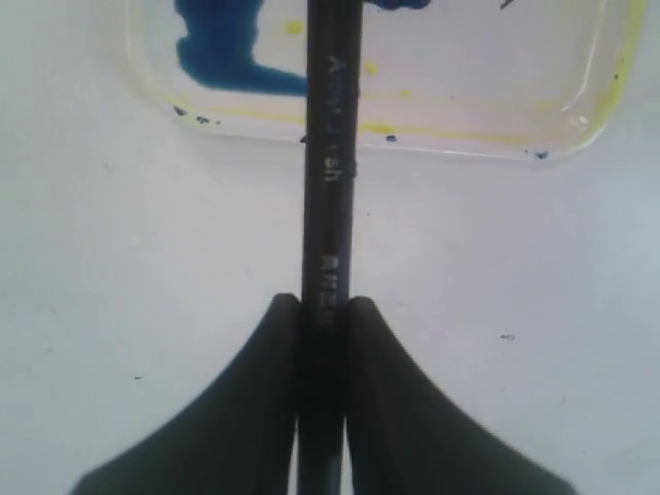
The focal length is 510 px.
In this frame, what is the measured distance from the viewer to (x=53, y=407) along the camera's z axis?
0.24 meters

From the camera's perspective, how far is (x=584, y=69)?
224 millimetres

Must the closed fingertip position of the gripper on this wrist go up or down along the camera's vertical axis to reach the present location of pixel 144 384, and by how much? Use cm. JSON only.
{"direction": "down", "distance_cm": 4.2}

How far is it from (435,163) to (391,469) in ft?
0.59

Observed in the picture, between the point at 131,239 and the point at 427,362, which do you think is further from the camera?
the point at 427,362

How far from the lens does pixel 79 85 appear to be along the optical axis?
199 mm

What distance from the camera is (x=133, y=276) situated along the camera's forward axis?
0.22 m

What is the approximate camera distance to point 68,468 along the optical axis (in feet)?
0.81

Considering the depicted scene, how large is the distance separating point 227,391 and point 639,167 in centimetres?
23.5

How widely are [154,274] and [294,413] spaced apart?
138 millimetres

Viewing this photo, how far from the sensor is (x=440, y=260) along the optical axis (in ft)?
0.79

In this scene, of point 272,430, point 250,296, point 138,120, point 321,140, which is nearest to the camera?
point 272,430

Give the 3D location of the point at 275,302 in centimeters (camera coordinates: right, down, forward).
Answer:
(-1.2, 1.8, 11.6)

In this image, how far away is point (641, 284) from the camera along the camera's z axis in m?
0.26

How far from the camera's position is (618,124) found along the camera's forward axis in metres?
0.23

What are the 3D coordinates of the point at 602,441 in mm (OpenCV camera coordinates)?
(151, 120, 284)

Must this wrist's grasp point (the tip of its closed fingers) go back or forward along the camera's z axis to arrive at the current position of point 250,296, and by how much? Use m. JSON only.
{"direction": "forward", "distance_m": 0.112}

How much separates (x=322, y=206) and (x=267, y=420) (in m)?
0.04

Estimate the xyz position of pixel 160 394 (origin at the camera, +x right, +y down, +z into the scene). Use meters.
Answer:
(-0.079, 0.080, 0.241)

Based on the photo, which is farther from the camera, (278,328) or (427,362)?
(427,362)

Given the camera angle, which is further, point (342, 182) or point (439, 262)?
point (439, 262)

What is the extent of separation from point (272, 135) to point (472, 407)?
17.4 centimetres

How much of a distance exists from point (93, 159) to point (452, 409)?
182mm

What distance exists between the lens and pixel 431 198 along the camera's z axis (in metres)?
0.23

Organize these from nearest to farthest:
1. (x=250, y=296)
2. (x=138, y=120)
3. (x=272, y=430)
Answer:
(x=272, y=430) → (x=138, y=120) → (x=250, y=296)

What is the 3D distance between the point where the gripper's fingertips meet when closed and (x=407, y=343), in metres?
0.14

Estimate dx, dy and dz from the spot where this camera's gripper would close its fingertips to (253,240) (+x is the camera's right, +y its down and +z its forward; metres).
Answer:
(-0.033, -0.025, 0.105)
